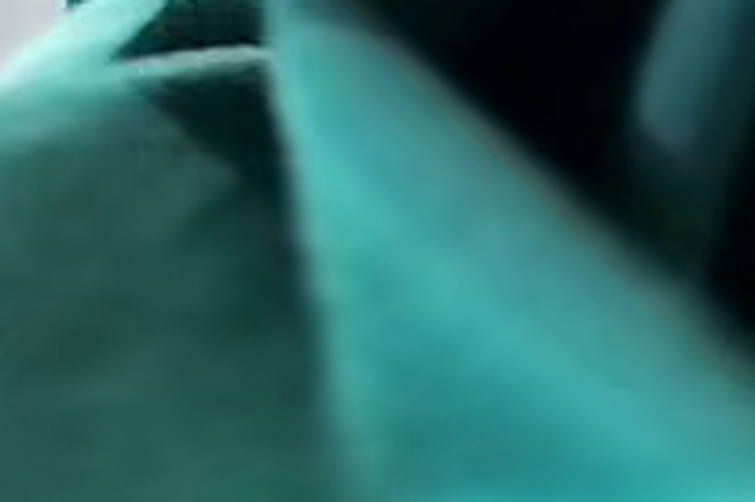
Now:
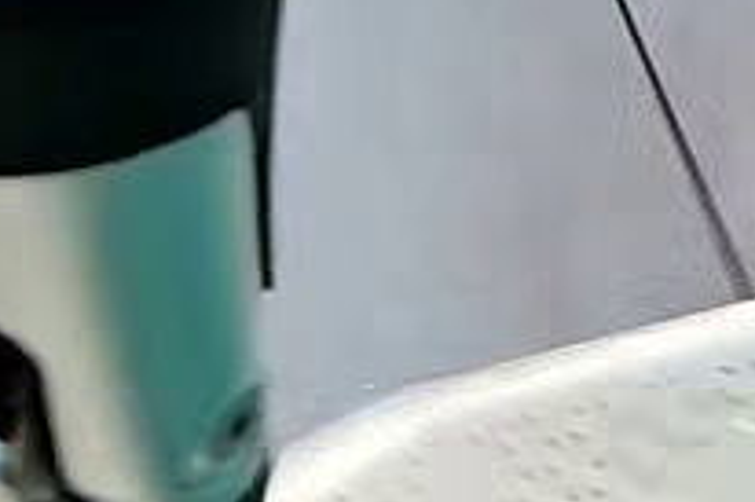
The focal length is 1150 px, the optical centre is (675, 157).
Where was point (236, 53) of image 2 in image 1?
on the gripper
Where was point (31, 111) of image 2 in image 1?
on the gripper
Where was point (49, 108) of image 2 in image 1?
on the gripper
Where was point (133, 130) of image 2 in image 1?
on the gripper
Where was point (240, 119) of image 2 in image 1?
on the gripper
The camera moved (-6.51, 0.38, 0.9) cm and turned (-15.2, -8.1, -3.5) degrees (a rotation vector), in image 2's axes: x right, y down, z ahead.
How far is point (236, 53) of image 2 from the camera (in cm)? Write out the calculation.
Same point in image 1: it moves with the camera, so can't triangulate
Depth ≈ 6.5 cm
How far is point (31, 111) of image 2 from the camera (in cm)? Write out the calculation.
Same point in image 1: it moves with the camera, so can't triangulate
Depth ≈ 6.1 cm
